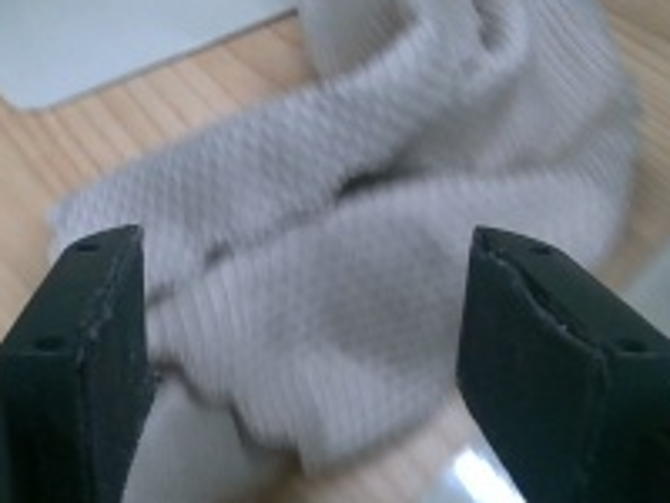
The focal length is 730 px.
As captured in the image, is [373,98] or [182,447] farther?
[373,98]

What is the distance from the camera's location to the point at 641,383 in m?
0.074

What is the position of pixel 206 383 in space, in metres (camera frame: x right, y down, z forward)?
(-0.021, 0.021, 0.116)

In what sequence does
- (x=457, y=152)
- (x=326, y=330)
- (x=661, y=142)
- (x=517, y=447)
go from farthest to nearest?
(x=661, y=142) → (x=457, y=152) → (x=326, y=330) → (x=517, y=447)

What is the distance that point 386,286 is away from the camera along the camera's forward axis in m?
0.144

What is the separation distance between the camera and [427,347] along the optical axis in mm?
153

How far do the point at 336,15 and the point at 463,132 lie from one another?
0.151ft

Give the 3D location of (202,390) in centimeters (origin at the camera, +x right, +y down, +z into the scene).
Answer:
(-2.2, 2.3, 11.6)

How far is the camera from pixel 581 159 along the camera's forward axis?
0.172m

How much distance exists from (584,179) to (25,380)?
13.8 centimetres

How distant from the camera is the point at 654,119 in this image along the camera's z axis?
20.8 cm

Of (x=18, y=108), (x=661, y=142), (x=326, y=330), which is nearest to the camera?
(x=326, y=330)

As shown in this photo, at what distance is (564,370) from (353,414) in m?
0.071

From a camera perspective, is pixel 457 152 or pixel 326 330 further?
pixel 457 152

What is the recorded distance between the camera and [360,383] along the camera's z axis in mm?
146

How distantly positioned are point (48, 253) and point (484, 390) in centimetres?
10.8

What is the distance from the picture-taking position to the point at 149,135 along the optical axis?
18.4 centimetres

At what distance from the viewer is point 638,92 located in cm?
21.4

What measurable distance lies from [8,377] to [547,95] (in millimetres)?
140

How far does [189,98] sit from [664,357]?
14.8cm

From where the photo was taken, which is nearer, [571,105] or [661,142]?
[571,105]

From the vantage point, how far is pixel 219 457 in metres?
0.124

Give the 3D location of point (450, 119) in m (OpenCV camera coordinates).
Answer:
(0.024, -0.028, 0.157)
